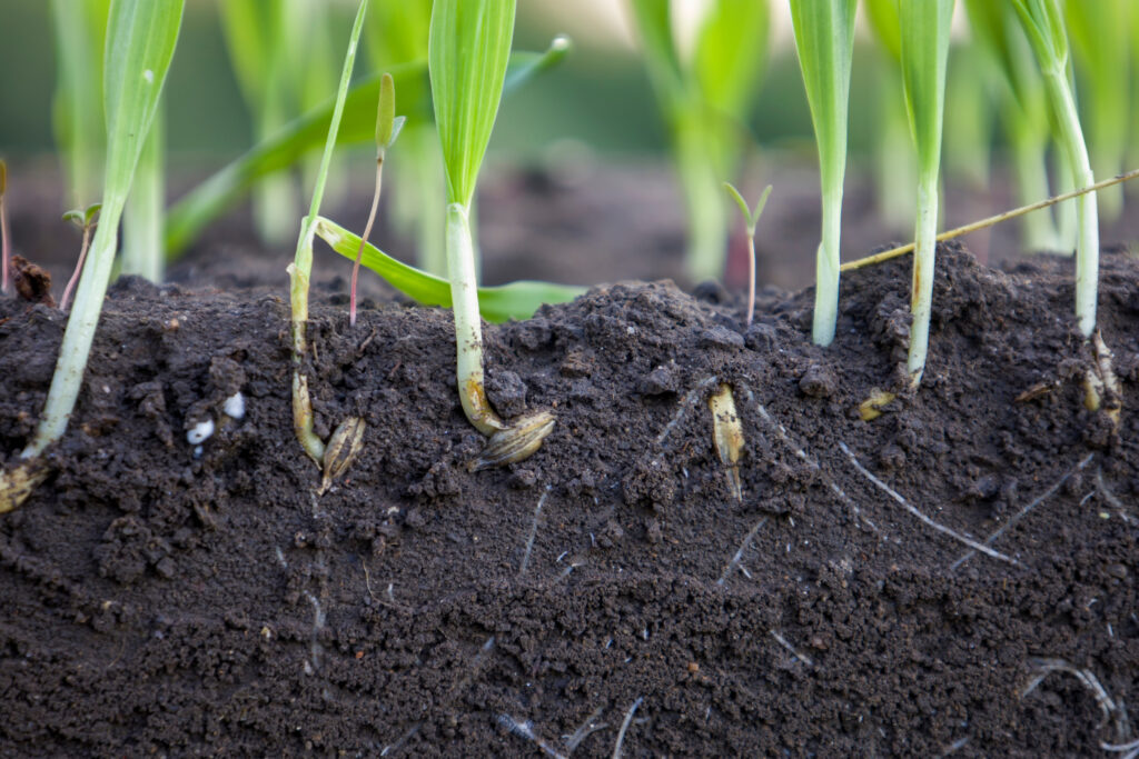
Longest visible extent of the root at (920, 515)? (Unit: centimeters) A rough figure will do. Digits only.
2
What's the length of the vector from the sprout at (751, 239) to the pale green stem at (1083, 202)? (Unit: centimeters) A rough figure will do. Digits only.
3
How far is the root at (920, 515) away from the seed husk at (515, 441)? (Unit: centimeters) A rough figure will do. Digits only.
4
